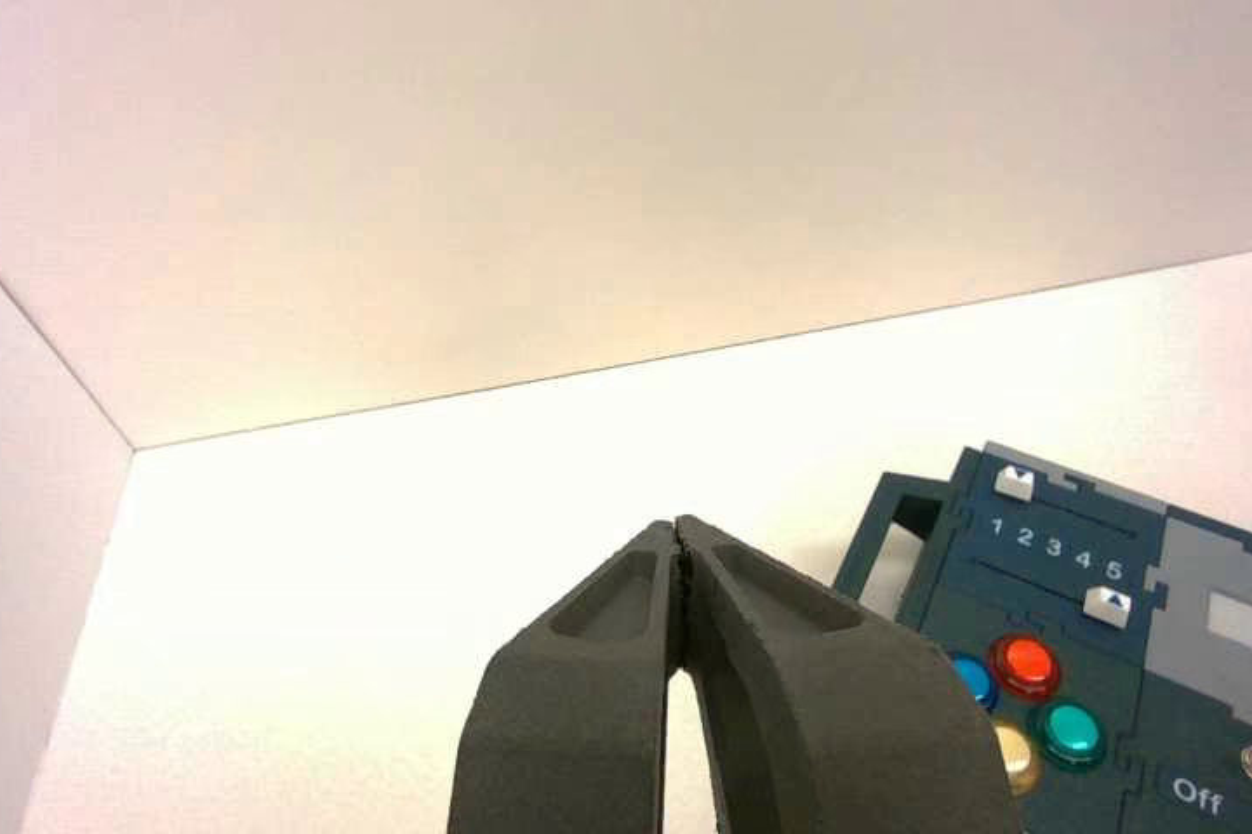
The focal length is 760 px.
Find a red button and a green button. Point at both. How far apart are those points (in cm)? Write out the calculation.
Red button: at (1025, 661), depth ≈ 35.4 cm
Green button: at (1070, 730), depth ≈ 33.2 cm
Offset across the image ≈ 2.6 cm
Depth offset = 35.4 − 33.2 = 2.2 cm
Distance = √(offset across the image² + depth offset²) = √(2.6² + 2.2²) = 3.4 cm
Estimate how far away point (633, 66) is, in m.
0.456
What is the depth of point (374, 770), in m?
0.429
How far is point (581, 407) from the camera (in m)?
0.602
